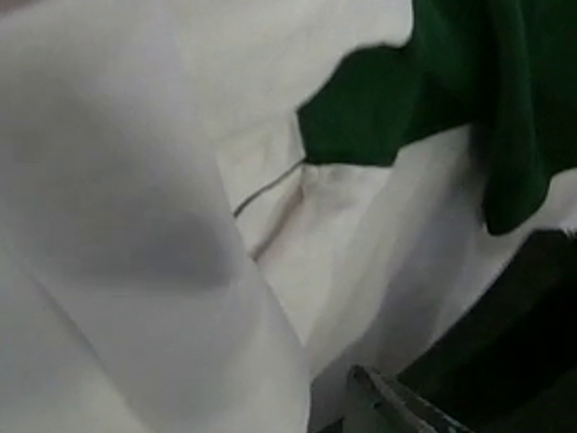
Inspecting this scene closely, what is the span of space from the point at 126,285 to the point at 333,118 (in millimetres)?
98

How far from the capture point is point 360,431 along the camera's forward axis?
0.140 m

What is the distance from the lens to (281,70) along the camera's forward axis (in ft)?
0.780

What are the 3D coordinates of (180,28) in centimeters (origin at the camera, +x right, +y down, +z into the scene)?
(-2.7, -4.7, 20.6)

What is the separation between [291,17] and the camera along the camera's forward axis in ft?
0.763

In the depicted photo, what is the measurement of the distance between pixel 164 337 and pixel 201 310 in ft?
0.040

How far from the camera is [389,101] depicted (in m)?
0.273

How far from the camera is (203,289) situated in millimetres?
193

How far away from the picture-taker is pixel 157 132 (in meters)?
0.175

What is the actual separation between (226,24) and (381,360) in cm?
16.6

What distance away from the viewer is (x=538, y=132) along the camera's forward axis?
333mm

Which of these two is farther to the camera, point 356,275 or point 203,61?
point 356,275

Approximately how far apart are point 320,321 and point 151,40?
0.146 metres

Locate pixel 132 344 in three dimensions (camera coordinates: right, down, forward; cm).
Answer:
(-3.9, 3.2, 20.0)

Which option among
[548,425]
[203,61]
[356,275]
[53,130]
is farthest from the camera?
[356,275]

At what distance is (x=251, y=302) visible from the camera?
0.668 ft

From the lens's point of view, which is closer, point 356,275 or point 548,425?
point 548,425

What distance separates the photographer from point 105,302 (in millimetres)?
193

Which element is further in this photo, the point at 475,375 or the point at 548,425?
the point at 475,375

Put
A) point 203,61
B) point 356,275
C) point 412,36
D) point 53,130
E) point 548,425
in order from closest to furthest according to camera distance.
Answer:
point 53,130
point 203,61
point 548,425
point 412,36
point 356,275

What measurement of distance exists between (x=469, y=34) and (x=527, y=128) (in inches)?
1.98

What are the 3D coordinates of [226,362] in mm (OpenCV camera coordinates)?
(-16, 37, 205)

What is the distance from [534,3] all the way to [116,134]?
19.6 centimetres
